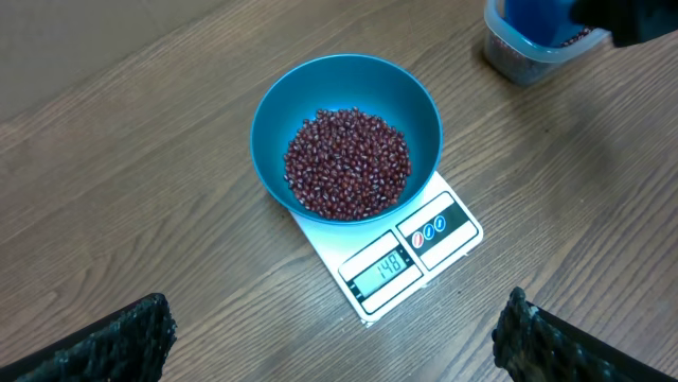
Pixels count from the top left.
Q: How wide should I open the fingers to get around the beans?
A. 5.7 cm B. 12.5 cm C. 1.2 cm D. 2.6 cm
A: B
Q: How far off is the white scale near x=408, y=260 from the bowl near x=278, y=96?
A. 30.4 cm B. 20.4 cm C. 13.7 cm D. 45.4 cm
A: B
